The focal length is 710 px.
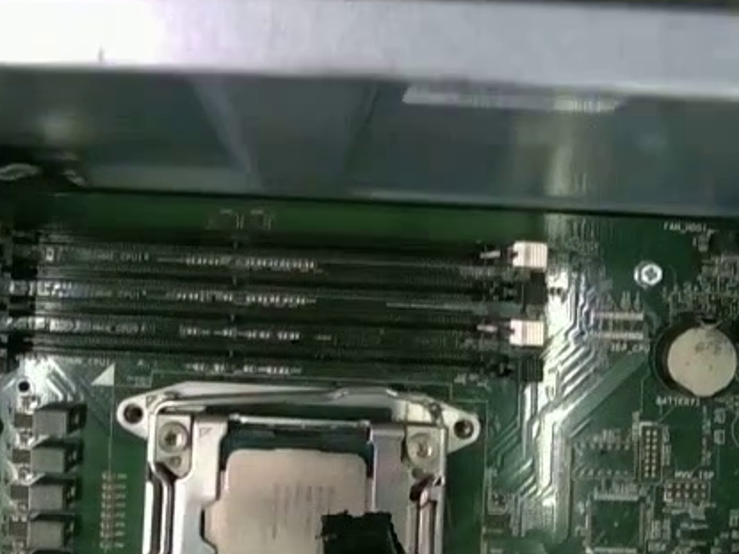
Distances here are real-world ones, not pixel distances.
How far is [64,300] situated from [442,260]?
0.107 meters

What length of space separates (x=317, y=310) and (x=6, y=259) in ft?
0.286

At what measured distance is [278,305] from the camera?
199 mm

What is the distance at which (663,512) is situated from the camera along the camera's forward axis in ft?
0.692

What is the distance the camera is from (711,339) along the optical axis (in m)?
0.208

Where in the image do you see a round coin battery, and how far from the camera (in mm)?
(693, 355), 207 mm

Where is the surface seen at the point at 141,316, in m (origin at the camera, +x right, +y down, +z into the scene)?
(-0.065, 0.011, 0.196)

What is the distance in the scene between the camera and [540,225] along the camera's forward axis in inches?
8.19

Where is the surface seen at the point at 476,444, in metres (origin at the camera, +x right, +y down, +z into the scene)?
(0.030, 0.048, 0.206)

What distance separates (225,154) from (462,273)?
82 mm

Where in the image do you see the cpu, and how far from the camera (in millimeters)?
[271,508], 192 millimeters

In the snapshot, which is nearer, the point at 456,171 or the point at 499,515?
the point at 456,171

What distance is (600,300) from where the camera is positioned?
0.210 meters

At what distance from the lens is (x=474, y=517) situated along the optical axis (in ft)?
0.674

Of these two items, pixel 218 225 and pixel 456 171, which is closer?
pixel 456 171

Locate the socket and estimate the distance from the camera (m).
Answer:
(159, 446), 0.192 m

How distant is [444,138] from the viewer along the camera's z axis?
125 mm

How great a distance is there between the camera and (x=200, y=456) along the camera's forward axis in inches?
7.55

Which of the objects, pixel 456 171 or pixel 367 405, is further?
pixel 367 405

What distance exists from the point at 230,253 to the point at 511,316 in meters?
0.080
